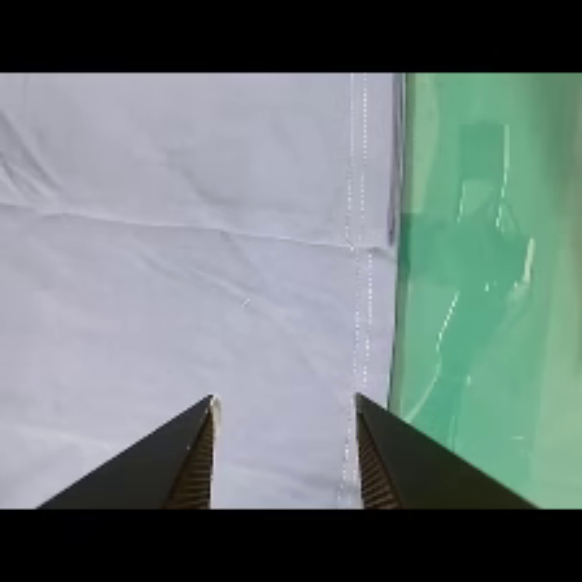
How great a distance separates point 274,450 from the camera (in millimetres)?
392

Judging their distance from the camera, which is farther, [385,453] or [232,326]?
[232,326]

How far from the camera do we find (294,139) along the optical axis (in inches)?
13.18

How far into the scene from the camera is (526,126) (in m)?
0.304

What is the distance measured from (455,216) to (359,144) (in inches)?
2.58

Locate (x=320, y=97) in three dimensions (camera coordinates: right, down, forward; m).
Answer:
(0.037, -0.123, 0.325)

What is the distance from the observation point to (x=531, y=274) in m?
0.322

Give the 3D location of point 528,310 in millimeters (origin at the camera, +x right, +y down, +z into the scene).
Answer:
(151, -7, 327)

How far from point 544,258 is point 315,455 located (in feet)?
0.587

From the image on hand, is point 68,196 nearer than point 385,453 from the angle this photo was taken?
No

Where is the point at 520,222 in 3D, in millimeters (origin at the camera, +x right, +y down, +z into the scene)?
(142, -54, 316)

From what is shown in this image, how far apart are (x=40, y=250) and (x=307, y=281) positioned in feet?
0.593

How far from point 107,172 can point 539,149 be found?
243mm

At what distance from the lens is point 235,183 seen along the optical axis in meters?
0.350

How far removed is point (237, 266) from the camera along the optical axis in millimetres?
363

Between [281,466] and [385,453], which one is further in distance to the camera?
[281,466]

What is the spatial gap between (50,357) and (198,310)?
0.120 meters

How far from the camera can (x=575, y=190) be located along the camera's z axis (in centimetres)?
30.5

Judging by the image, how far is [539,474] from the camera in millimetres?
350

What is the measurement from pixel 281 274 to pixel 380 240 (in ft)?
0.200

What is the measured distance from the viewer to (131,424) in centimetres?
41.7
